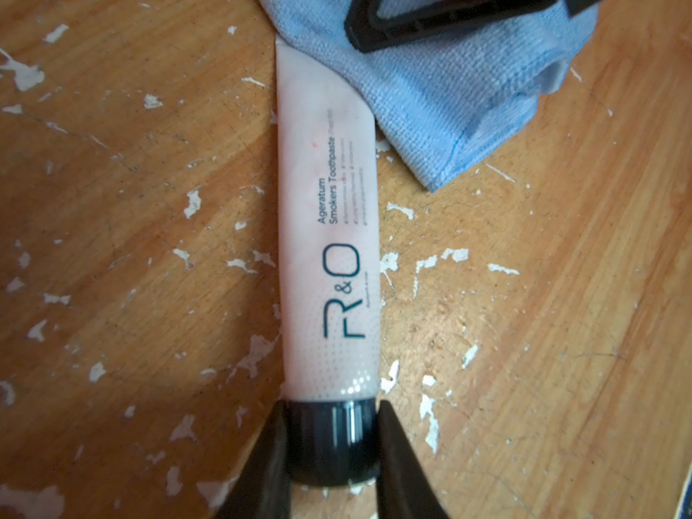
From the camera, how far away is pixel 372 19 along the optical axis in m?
0.122

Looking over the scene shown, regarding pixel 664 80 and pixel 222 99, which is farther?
pixel 664 80

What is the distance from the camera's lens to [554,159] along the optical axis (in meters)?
0.182

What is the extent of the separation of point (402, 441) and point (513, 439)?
97 millimetres

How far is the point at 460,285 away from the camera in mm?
145

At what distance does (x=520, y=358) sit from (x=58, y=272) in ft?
0.649

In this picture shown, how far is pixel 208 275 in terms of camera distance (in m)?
0.110

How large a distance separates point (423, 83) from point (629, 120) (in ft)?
0.595

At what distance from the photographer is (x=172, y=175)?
11.2cm

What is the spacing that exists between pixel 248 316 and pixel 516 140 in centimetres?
17.3

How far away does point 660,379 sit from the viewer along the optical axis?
177 millimetres

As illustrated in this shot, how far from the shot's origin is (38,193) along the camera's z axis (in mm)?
97

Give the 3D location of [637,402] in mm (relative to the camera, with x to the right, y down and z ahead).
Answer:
(157, 73, 168)

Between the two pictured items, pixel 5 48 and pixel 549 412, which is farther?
pixel 549 412

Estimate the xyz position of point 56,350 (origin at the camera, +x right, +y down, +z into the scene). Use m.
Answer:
(-0.097, 0.028, 0.092)

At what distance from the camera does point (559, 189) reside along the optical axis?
178 mm

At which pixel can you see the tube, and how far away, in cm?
(327, 224), 10.2 cm

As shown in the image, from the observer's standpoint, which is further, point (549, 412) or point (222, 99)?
point (549, 412)

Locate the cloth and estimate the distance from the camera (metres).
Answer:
(450, 98), 0.130 metres
